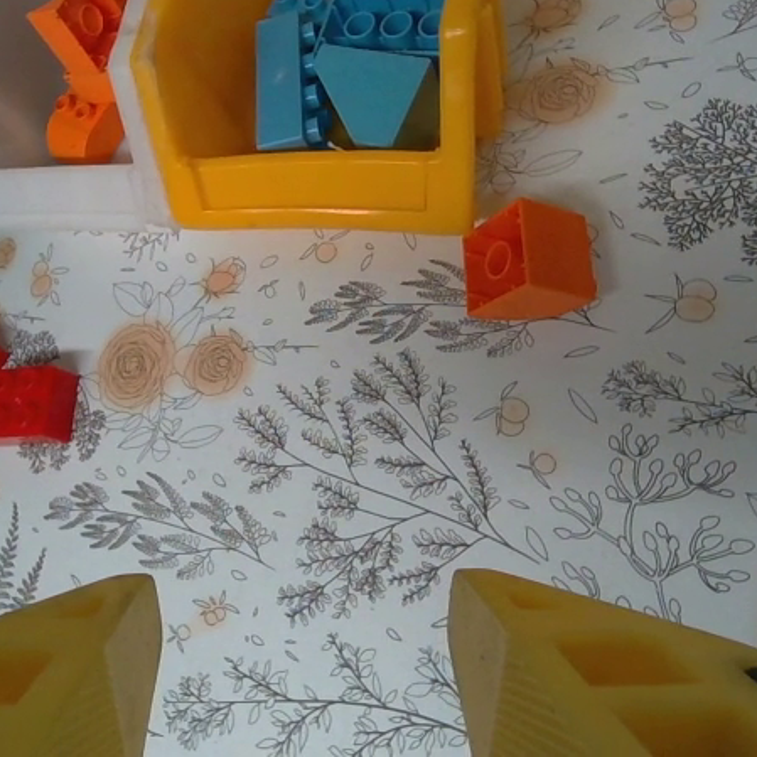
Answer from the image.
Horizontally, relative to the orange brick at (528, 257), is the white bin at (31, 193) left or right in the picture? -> left
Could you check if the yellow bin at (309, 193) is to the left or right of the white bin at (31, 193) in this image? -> right
